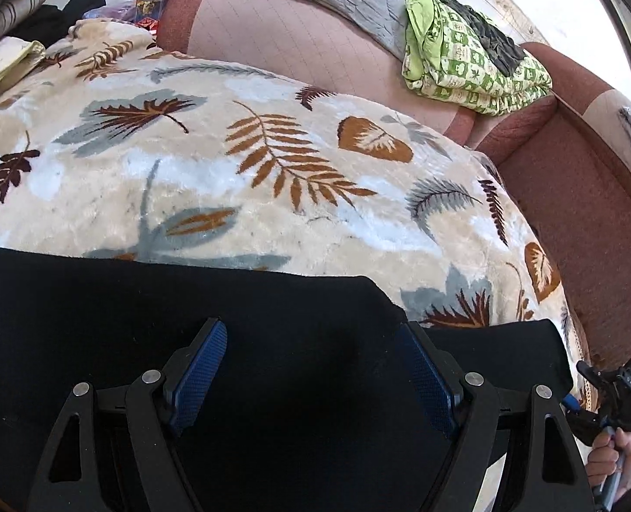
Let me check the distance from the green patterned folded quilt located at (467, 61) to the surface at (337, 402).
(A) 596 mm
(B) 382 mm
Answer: A
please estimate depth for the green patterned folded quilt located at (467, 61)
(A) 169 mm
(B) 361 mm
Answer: B
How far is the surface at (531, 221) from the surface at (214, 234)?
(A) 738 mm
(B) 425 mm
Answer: A
